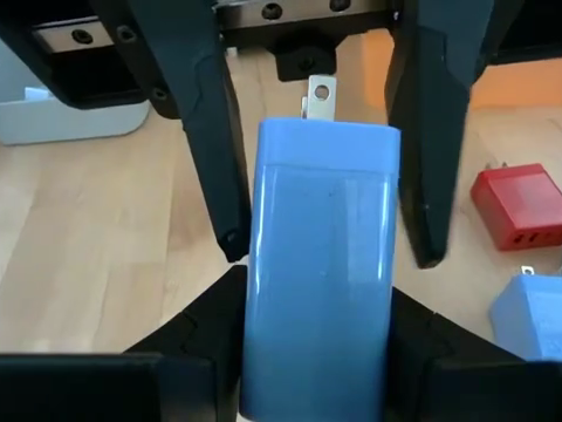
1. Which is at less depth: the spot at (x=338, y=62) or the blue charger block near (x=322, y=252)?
The blue charger block near (x=322, y=252)
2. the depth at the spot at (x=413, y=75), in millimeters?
Approximately 88 mm
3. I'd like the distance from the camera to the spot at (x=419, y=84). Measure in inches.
Approximately 3 in
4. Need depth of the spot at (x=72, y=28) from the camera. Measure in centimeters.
Approximately 11 cm
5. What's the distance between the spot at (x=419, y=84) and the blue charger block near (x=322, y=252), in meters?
Approximately 0.04 m
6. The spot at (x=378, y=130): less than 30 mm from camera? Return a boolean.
False
